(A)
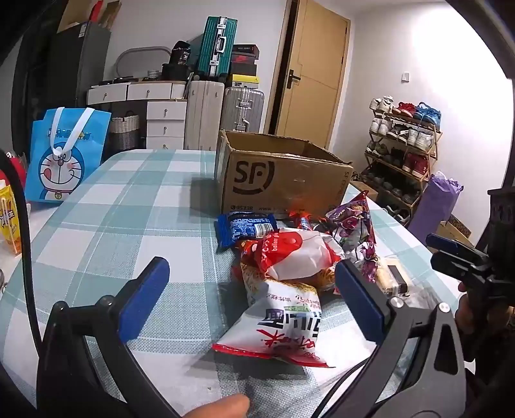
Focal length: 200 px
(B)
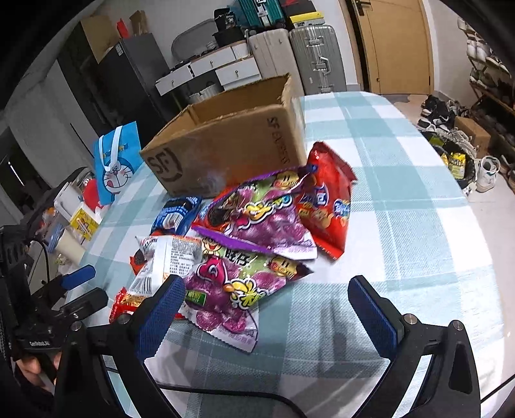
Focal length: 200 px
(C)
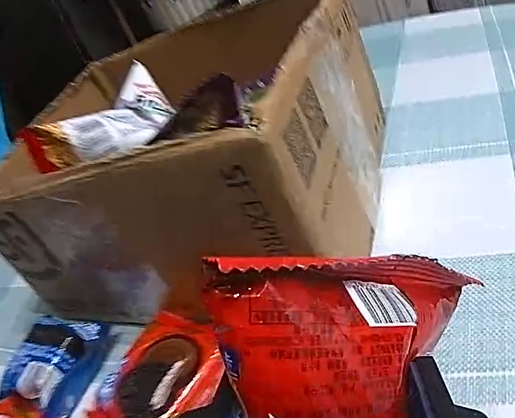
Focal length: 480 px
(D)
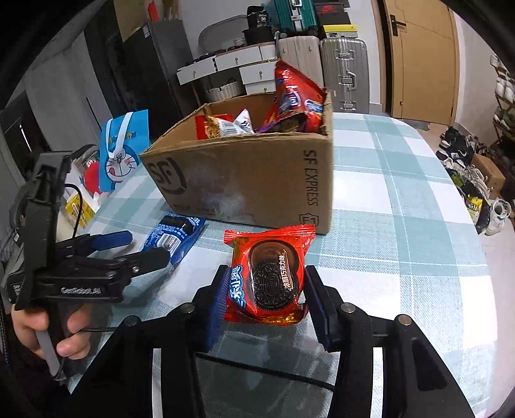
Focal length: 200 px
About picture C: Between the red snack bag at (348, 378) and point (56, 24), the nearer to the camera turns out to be the red snack bag at (348, 378).
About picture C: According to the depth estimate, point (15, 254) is 266mm from the camera.
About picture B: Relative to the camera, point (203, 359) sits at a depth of 144mm.
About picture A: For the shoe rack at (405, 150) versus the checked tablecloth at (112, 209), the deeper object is the shoe rack.
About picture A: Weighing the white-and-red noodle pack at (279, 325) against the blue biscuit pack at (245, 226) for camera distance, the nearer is the white-and-red noodle pack.
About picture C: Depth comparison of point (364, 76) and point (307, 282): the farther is point (364, 76).
